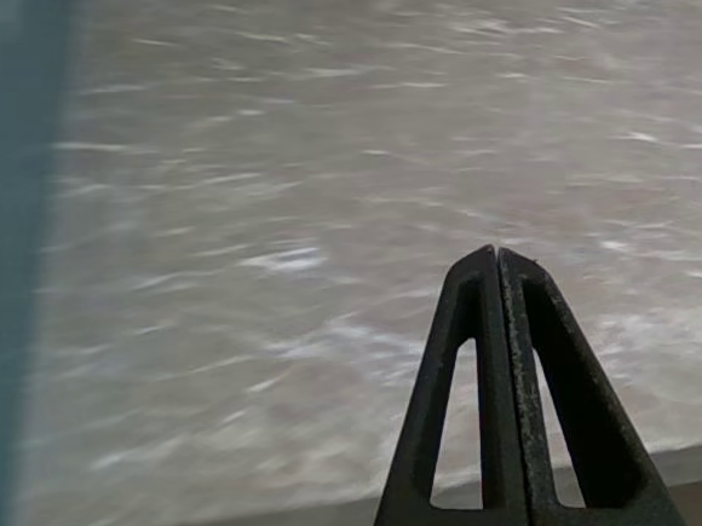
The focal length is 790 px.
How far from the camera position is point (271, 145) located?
1.611ft

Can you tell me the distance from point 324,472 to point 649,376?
0.515ft

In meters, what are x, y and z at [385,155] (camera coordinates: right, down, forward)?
(0.022, -0.065, 0.482)

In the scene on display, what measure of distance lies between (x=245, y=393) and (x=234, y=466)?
37 millimetres

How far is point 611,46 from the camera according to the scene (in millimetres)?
562

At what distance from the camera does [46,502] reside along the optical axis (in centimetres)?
33.0

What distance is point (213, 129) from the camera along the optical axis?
0.51 meters

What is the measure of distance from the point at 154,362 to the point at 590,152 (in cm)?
28.2

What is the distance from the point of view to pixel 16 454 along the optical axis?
13.48 inches

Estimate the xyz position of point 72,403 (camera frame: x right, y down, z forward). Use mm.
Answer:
(-124, 64, 364)

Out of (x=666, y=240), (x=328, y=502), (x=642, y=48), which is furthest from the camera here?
(x=642, y=48)

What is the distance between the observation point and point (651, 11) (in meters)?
0.59

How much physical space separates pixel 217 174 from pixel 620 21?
0.33m

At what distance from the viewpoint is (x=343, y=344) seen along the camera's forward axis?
379 mm

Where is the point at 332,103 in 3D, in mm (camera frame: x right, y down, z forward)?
(-11, -103, 521)

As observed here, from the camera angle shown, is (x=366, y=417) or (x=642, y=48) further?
(x=642, y=48)

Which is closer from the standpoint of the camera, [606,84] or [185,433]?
[185,433]

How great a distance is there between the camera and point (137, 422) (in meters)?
0.35

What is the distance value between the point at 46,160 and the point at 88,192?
0.03 meters

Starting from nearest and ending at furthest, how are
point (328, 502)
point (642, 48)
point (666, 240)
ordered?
point (328, 502), point (666, 240), point (642, 48)

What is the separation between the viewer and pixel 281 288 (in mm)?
407

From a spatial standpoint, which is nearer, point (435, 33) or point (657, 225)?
point (657, 225)

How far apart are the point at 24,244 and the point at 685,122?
39.3cm
